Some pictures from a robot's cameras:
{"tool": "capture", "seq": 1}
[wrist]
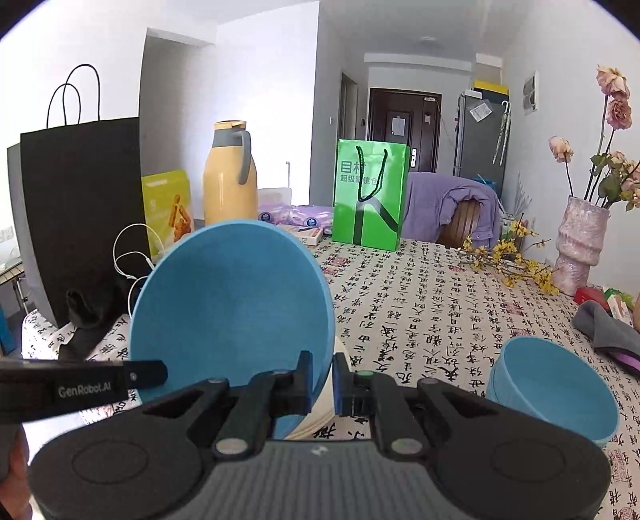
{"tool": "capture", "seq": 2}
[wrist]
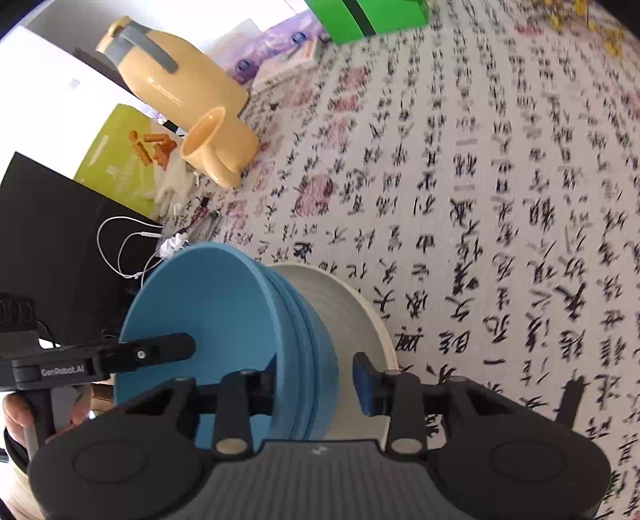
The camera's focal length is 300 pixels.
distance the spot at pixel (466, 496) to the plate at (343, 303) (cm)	18.1
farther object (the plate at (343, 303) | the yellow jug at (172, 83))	yellow jug
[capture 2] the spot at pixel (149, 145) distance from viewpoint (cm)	47.6
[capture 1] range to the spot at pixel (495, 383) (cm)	21.4
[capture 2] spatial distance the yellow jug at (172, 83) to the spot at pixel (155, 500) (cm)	54.9
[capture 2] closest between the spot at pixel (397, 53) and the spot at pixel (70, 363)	spot at pixel (70, 363)
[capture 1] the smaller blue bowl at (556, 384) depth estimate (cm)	24.2
